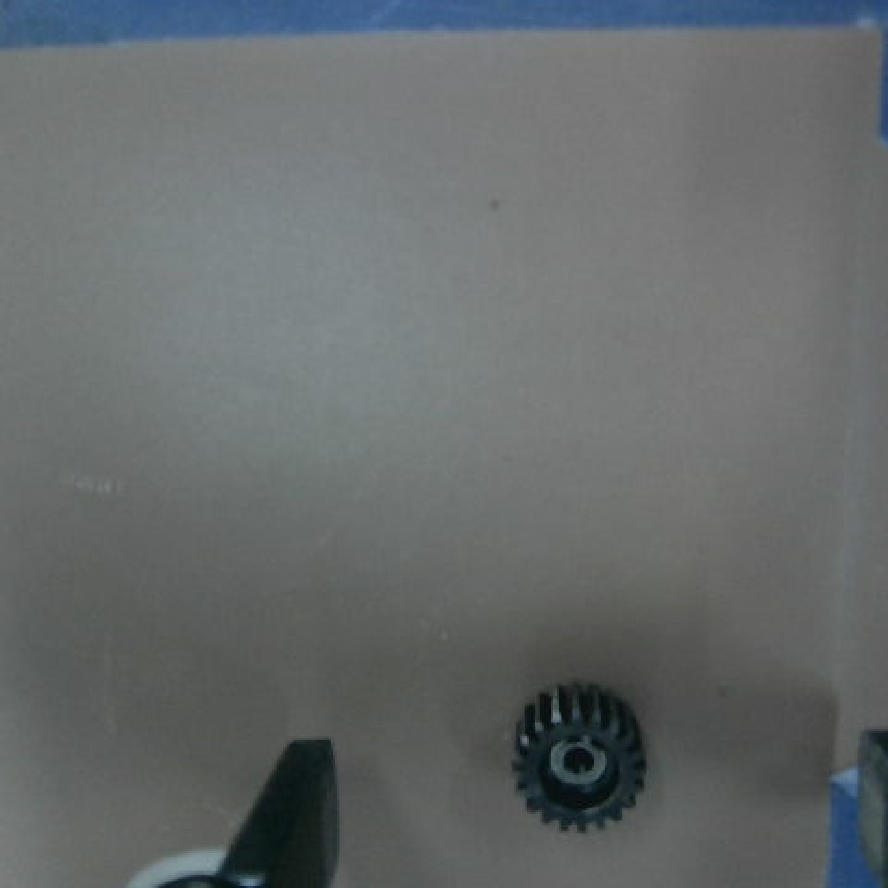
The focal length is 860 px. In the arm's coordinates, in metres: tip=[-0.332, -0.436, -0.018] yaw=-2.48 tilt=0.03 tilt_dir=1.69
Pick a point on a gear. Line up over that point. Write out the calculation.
Gear: pixel (581, 757)
Spot straight below the gripper: (589, 754)
Offset right in the picture ≈ -0.002 m
Offset up in the picture ≈ 0.008 m
Picture right, in the arm's axes = (cos(yaw), sin(yaw)) = (cos(-2.48), sin(-2.48)) = (-0.789, -0.614)
Picture up, in the arm's axes = (-sin(yaw), cos(yaw)) = (0.614, -0.789)
Move = offset right × picture right + offset up × picture up = -0.002 × (-0.789, -0.614) + 0.008 × (0.614, -0.789) = (0.006, -0.005) m
Goal = tip + move = (-0.332, -0.436) + (0.006, -0.005) = (-0.326, -0.441) m
Distance to move = √(0.006² + (-0.005)²) = 0.008 m
Lined up already (within 0.02 m)? 0.008 < 0.02, so yes
